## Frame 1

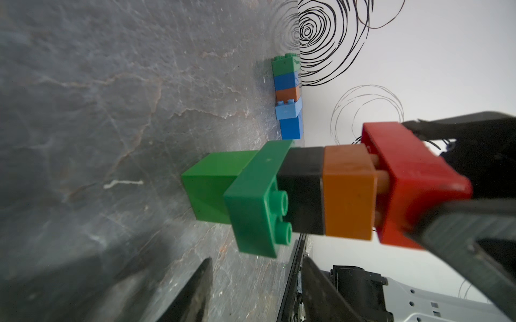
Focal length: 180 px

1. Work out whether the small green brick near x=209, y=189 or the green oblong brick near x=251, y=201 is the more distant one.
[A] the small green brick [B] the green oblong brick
A
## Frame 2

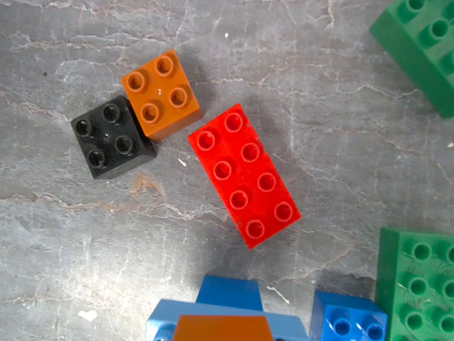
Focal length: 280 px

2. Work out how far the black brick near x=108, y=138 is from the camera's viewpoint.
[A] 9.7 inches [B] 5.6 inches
B
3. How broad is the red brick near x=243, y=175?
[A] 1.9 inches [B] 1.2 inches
B
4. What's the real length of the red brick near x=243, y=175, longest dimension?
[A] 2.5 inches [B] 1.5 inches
A
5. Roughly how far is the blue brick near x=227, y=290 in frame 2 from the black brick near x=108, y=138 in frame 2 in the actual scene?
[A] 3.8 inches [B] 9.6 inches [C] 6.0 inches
A
